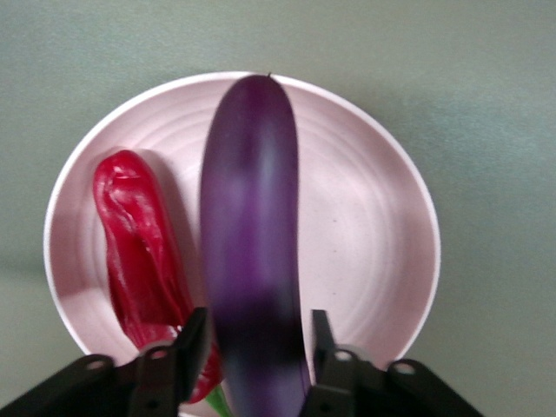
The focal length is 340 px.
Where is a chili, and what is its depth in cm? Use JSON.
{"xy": [138, 253], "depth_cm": 15.8}
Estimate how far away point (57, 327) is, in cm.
21.1
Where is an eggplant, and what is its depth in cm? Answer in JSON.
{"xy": [252, 225], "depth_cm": 12.2}
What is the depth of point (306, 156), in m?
0.172
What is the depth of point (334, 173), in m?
0.175
